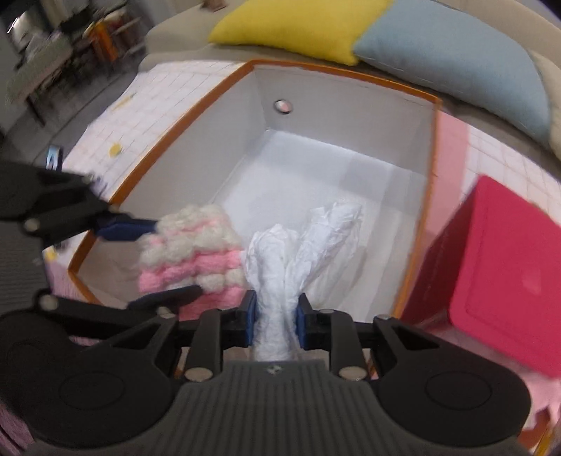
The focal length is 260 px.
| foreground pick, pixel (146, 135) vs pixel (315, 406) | Pixel (315, 406) |
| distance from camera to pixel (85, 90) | 68.0 inches |
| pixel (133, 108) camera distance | 17.9 inches |
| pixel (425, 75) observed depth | 12.9 inches |
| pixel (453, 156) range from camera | 11.0 inches |
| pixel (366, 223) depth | 9.9 inches |
